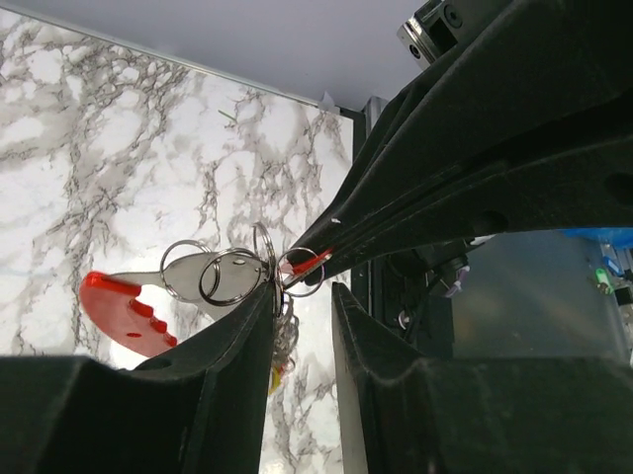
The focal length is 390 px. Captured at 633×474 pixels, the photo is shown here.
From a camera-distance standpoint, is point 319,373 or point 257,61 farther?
point 257,61

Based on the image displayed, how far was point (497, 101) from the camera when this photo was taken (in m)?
0.076

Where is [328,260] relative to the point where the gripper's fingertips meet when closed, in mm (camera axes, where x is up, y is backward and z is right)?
(12, 11, 10)

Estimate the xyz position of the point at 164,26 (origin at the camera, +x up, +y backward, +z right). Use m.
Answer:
(0.318, -0.565, -0.228)

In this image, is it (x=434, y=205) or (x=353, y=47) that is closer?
(x=434, y=205)

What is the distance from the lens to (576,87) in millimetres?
63

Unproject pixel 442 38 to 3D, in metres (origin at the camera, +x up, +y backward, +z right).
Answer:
(0.071, -0.135, 0.043)

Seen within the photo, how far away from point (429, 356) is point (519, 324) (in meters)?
0.188

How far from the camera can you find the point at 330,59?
0.611 m

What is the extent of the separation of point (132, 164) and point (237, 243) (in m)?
0.165

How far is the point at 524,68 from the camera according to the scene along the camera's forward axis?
0.222 ft

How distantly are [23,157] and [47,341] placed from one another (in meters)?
0.216

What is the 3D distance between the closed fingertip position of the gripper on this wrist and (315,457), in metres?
0.356

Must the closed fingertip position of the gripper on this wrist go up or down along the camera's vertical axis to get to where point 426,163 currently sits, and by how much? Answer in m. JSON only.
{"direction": "up", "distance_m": 0.039}

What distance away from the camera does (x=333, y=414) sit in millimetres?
453

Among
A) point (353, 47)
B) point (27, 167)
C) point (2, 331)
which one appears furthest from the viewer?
point (353, 47)

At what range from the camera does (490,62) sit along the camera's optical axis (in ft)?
0.237

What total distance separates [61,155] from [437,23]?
474 millimetres

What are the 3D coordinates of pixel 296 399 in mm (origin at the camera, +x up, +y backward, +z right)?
(-182, -444, -26)

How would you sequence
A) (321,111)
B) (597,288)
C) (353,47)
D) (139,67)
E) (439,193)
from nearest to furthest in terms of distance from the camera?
(439,193) < (139,67) < (353,47) < (321,111) < (597,288)

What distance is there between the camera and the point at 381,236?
0.121 m

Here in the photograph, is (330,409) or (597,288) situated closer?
(330,409)

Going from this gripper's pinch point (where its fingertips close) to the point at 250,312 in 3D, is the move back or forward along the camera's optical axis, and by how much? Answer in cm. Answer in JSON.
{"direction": "back", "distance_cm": 4.1}

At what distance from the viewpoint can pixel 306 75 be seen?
25.17 inches

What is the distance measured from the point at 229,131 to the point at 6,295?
1.082 feet

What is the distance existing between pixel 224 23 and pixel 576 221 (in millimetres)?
603

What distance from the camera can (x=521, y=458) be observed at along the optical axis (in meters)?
0.028
